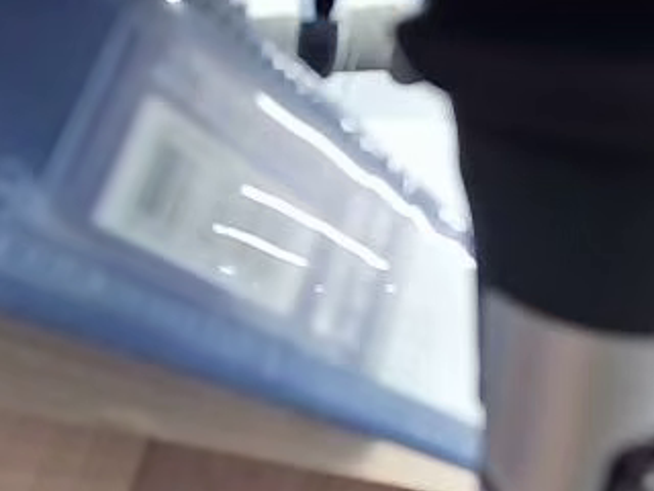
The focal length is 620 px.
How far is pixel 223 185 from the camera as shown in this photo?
8.3cm

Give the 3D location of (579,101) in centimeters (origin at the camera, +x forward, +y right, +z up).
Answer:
(6.4, 2.6, 1.5)

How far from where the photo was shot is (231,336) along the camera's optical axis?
0.294 ft

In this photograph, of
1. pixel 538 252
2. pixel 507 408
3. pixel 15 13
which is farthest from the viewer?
pixel 507 408

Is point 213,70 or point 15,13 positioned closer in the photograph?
point 15,13

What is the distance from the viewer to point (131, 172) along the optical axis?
0.071 meters

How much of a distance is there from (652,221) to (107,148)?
0.062m

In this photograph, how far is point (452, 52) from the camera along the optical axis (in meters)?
0.060

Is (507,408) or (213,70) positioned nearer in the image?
(213,70)

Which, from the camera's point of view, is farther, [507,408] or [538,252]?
[507,408]

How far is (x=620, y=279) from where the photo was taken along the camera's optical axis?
0.075 m

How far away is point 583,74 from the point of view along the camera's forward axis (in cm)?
6.2

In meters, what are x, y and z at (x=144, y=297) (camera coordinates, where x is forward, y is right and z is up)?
(0.073, -0.022, -0.006)

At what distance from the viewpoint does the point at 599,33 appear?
0.198 ft

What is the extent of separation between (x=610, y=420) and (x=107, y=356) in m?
0.069

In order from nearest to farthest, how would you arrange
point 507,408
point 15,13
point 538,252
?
point 15,13, point 538,252, point 507,408

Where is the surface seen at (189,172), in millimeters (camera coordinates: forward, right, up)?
(78, -18, 10)

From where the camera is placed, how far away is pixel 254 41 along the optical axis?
0.085 meters

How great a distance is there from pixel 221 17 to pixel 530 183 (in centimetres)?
4.3

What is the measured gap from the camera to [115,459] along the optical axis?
45.0cm

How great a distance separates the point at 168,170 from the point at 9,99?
0.021m

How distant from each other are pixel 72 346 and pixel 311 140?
46 millimetres
